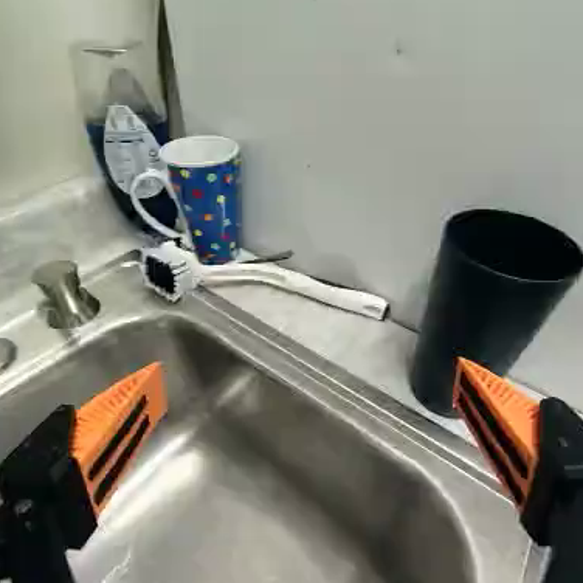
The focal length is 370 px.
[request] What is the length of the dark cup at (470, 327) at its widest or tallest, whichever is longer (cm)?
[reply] 17.3 cm
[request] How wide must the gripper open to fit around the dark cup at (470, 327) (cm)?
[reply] 8.1 cm
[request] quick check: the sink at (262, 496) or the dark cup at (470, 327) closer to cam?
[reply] the dark cup
